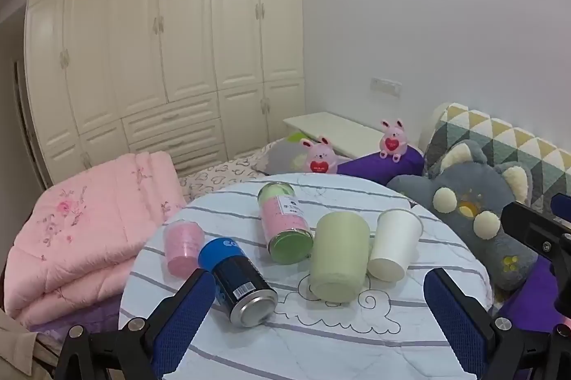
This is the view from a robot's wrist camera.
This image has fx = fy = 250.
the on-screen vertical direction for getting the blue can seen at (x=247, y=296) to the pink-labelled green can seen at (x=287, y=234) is up
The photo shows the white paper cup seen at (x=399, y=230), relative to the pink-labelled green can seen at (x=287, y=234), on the right.
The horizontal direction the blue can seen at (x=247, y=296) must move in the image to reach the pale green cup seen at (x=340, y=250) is right.
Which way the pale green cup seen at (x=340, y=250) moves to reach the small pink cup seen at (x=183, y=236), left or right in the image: left.
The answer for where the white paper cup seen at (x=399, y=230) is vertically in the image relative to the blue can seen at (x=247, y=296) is up.
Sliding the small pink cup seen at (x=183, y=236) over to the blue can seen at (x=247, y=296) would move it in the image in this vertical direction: down.
